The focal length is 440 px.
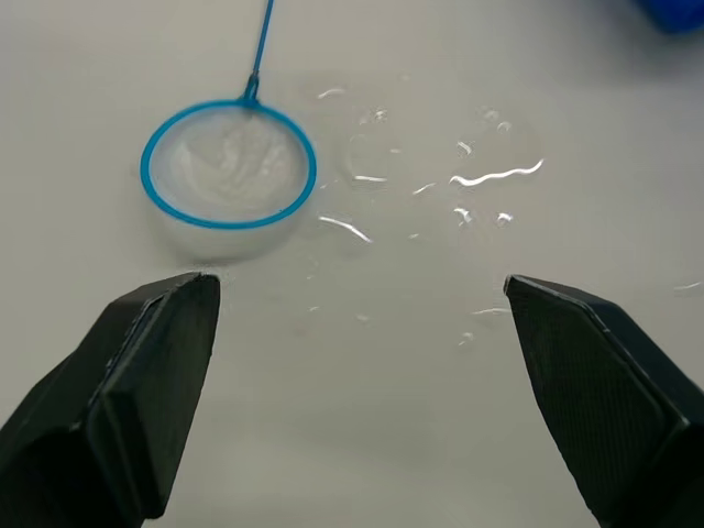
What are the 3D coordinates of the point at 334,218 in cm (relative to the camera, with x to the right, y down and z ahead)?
(-0.8, -2.0, 18.5)

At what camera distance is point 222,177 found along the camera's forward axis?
0.181m

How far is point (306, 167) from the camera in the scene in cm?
18.3

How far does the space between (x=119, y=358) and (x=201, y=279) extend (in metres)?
0.030

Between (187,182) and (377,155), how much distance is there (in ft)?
0.275

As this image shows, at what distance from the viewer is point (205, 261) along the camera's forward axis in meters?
0.171

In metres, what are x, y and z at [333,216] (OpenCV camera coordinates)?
(-0.008, -0.021, 0.186)

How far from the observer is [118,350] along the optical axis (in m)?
0.062

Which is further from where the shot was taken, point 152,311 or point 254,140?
point 254,140

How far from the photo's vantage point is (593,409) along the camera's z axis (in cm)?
6.9

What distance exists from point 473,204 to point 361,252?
0.057m

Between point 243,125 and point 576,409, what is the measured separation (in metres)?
0.166

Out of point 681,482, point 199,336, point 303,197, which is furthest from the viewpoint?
point 303,197

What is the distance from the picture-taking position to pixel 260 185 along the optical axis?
182mm

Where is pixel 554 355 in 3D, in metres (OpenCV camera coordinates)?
(0.038, 0.017, 0.080)

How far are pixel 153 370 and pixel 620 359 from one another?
7.0cm

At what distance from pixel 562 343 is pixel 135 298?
76 millimetres

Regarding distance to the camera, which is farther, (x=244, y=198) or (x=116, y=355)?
(x=244, y=198)

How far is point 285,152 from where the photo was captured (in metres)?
0.186

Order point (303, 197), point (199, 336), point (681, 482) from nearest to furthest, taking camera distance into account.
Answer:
1. point (681, 482)
2. point (199, 336)
3. point (303, 197)

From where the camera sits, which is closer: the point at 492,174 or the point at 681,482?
the point at 681,482

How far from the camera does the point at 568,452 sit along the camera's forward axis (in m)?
0.076

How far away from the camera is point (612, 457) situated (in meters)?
0.065
